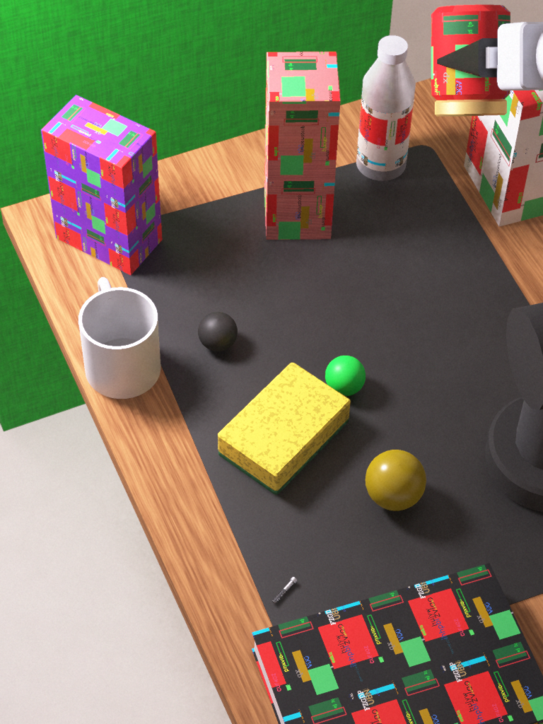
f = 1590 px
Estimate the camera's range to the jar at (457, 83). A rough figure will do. Roughly 1.5 m
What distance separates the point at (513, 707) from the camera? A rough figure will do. Roughly 1.3 m
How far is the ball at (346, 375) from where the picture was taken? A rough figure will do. Roughly 1.5 m
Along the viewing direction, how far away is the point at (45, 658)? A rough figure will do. Roughly 2.2 m
